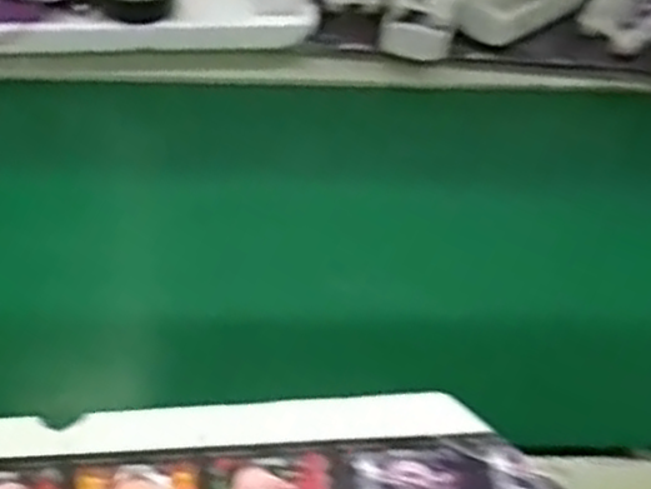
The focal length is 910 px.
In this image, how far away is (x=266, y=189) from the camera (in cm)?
74.7

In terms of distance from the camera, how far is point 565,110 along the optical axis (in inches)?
31.33

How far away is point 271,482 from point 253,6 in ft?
1.238

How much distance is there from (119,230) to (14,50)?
16.5 cm

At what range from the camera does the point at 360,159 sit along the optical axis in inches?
30.26

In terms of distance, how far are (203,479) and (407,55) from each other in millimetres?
377

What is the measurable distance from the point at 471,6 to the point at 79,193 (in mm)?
325

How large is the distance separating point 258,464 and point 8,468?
0.408ft

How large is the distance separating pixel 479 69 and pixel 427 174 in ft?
0.343

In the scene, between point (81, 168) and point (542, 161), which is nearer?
point (81, 168)

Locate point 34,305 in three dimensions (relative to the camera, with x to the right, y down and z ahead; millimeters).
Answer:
(-232, 49, 698)

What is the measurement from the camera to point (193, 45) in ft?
2.209

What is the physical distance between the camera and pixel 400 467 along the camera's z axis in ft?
1.513

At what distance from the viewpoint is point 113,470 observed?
436mm

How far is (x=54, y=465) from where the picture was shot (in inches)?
17.04

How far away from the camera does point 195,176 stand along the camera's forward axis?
73.3 centimetres

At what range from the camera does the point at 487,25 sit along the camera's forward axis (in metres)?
0.703

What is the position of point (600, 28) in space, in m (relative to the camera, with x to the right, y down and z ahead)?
(0.200, -0.161, 0.734)

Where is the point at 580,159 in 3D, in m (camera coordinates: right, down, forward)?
(0.198, -0.067, 0.777)

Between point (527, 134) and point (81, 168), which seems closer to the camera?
point (81, 168)
